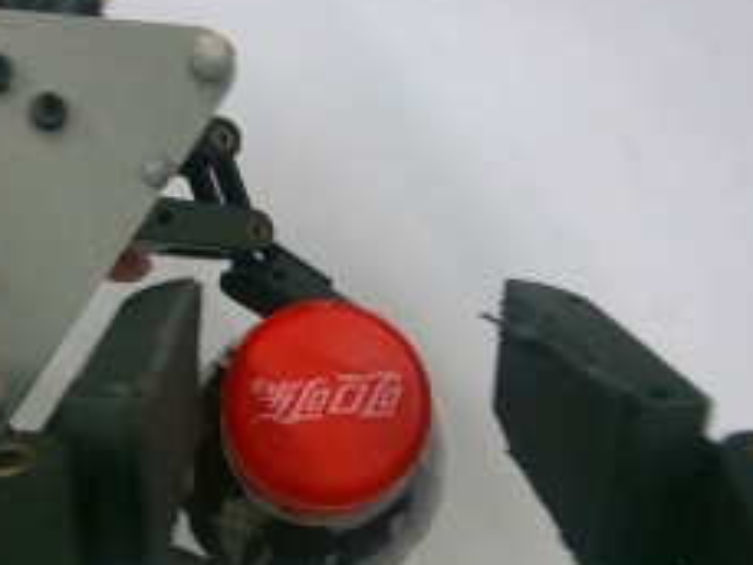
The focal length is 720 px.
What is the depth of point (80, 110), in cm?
7.0
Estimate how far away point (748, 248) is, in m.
0.311
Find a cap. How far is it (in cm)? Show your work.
Location: (327, 408)
Edge pixels: (327, 300), (327, 523)
Size in pixels = 523 - 300 = 223 px
Physical size: about 2.8 cm
Distance from the camera = focal length * physical size / size in pixels = 720 * 2.8 / 223 = 9.0 cm
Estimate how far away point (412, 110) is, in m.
0.332
